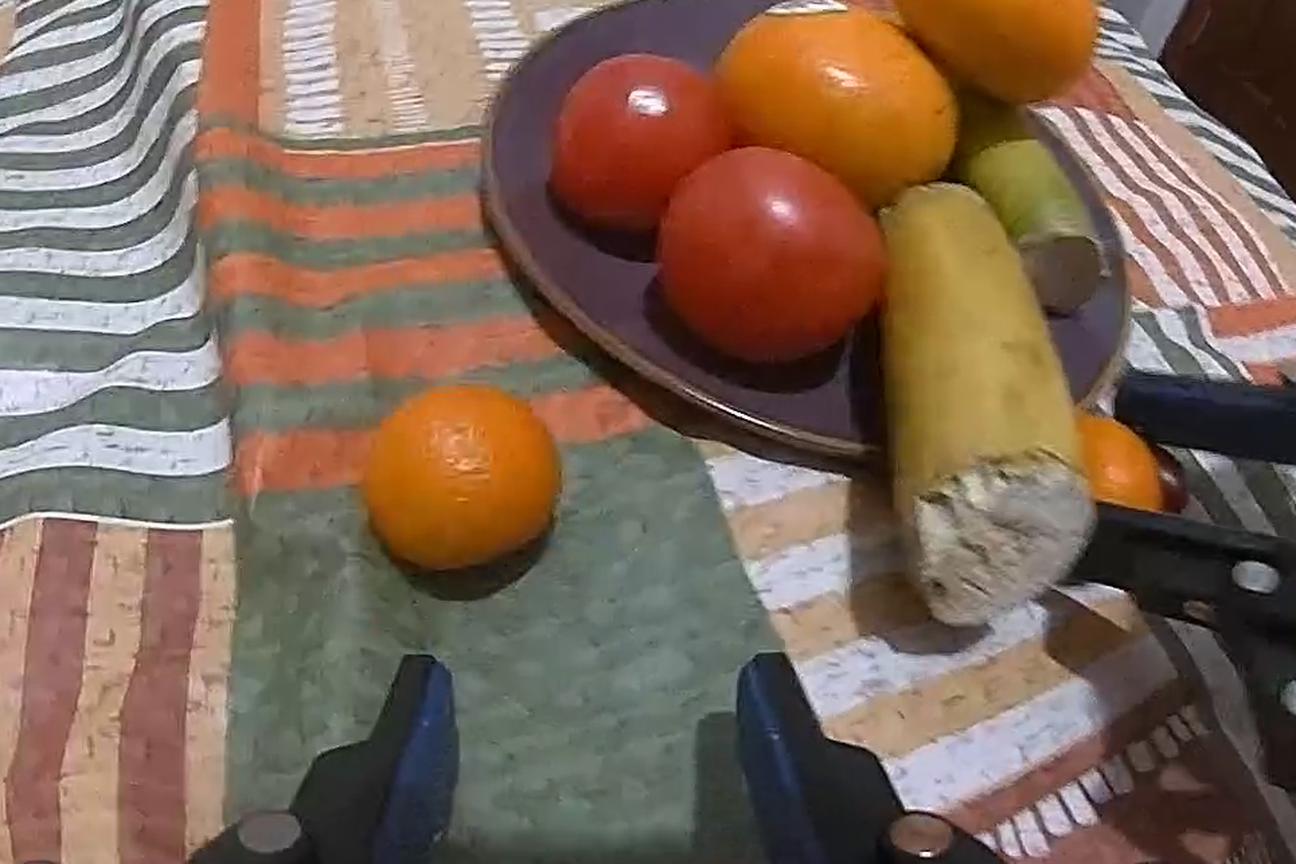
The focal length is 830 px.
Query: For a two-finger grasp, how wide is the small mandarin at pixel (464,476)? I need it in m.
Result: I'd put it at 0.036 meters.
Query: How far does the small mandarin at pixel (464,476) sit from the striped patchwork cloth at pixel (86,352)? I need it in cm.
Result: I'd say 11.9 centimeters.
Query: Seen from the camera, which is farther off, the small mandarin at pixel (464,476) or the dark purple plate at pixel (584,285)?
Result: The dark purple plate lies farther out.
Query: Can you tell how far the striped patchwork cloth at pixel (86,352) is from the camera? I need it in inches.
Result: The camera is 7.0 inches from the striped patchwork cloth at pixel (86,352).
